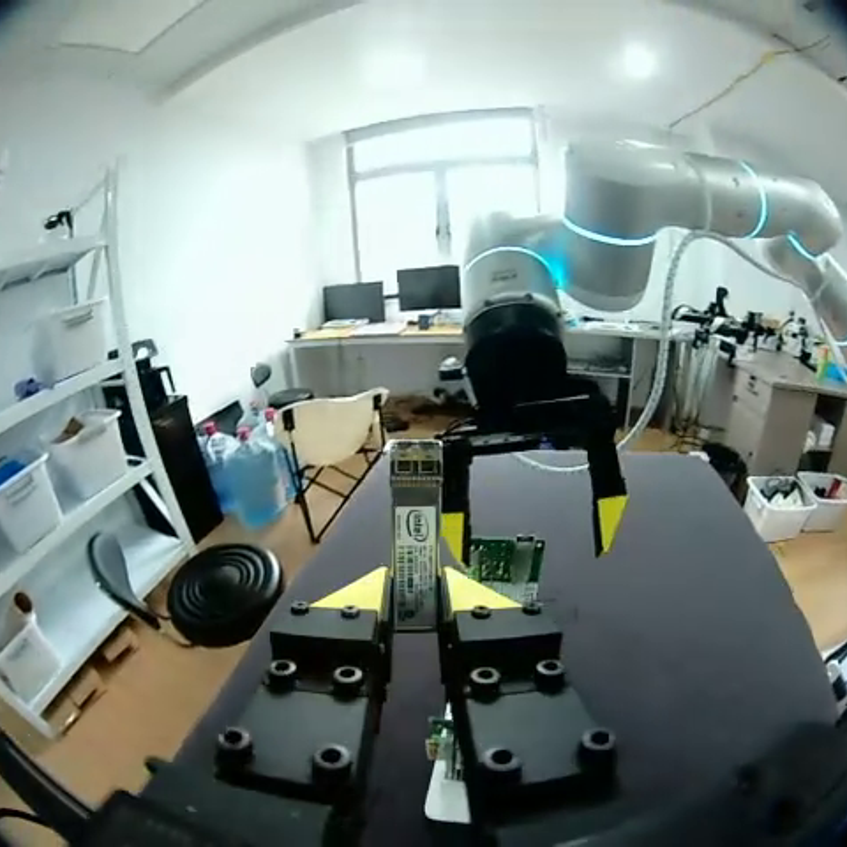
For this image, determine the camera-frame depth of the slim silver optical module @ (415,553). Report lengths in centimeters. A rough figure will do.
Maybe 10 cm.
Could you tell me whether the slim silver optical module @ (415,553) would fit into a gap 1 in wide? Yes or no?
yes
